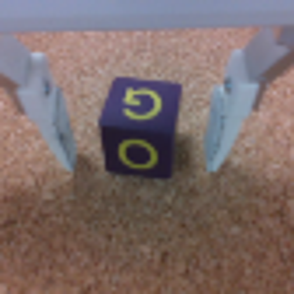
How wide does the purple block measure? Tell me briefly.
The true width of the purple block is 0.031 meters.
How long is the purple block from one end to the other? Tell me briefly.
Judging from the image, the purple block is about 0.044 meters long.
